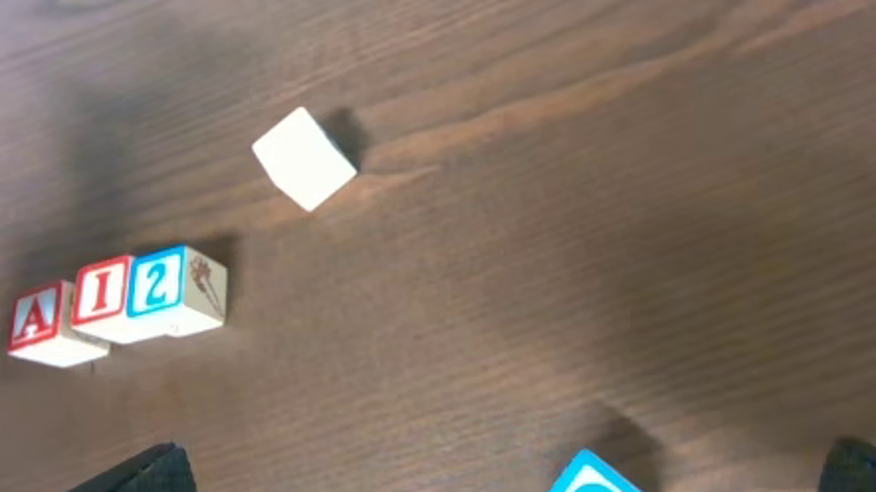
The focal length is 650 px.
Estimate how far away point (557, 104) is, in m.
0.30
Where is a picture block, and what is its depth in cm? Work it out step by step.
Pixel: (48, 342)
Edges: (38, 288), (64, 365)
Span in pixels = √((64 - 38)² + (365 - 288)²) = 81 px
True span ≈ 3.9 cm
Distance = focal length · true span / span in pixels = 650 · 3.9 / 81 = 31.3 cm
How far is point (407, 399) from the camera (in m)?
0.26
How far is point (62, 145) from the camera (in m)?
0.38
